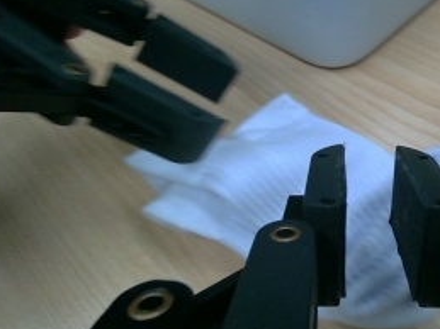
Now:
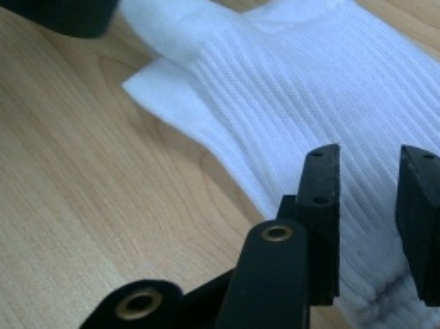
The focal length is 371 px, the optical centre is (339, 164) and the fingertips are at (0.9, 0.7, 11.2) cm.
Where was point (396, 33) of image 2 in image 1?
[401, 112]
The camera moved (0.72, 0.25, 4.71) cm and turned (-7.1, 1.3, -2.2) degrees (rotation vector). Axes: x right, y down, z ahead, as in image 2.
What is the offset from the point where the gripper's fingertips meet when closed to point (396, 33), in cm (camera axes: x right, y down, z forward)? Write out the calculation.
In image 1: (401, 112)
Lens distortion: small
Without the rotation = (401, 112) rotated by (7.1, -1.3, 2.2) degrees = (397, 67)
Shift in y = 67 - 33 = 34 px
Pixels from centre = 67 - 164 = -97 px
Depth = (focal length * move down - pixels from centre * move ahead) / shift = (371 * 0.25 - (-97) * 4.71) / 34 = (92.75 - (-456.87)) / 34 = 549.62 / 34 = 16.2 cm
Right of the camera = (x - centre x) * depth / focal length = (396 - 339) * 16.2 / 371 = 2.5 cm
Down from the camera = (y - centre y) * depth / focal length = (33 - 164) * 16.2 / 371 = -5.7 cm
Offset = (right, down, depth) - fingertips = (2.5, -5.7, 16.2) - (0.9, 0.7, 11.2) = (1.6, -6.4, 5.0) cm
Between the fingers? no
